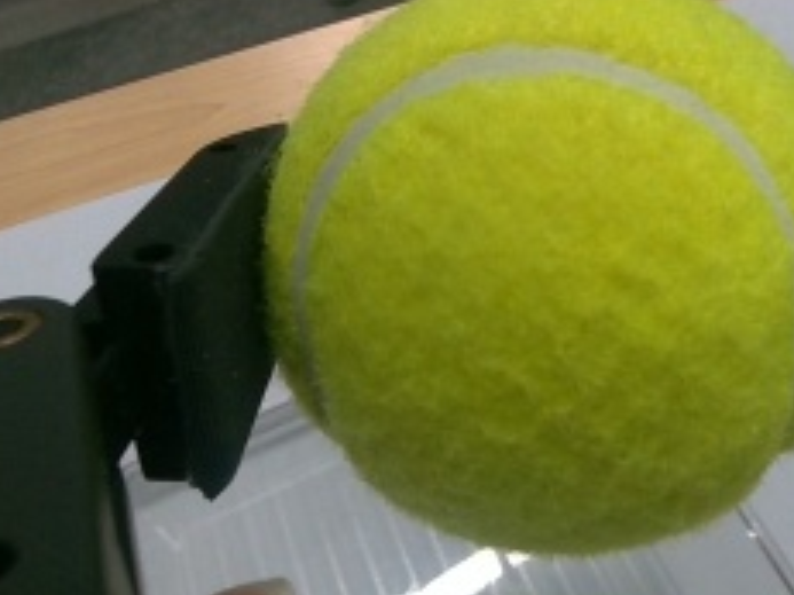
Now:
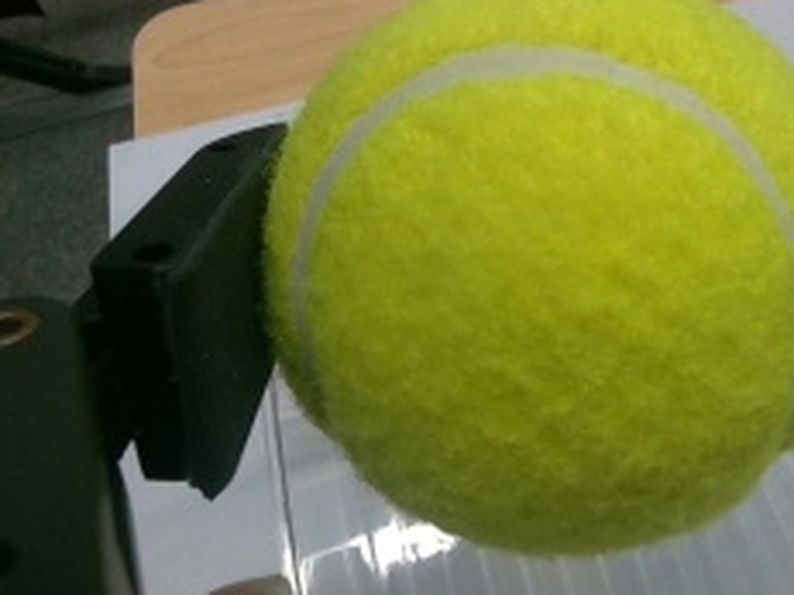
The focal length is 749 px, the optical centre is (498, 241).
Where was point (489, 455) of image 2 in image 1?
moved
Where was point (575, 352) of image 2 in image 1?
moved
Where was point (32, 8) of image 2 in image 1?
out of view
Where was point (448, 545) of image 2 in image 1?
[193, 583]
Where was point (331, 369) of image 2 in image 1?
on the gripper
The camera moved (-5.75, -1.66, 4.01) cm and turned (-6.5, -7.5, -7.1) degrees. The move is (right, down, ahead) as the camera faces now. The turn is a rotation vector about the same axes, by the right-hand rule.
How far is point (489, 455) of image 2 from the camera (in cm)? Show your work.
Same point in image 1: it moved, so can't triangulate
Depth by eye: about 7.8 cm
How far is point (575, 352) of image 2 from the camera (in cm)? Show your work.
Same point in image 1: it moved, so can't triangulate
Depth by eye: about 7.3 cm
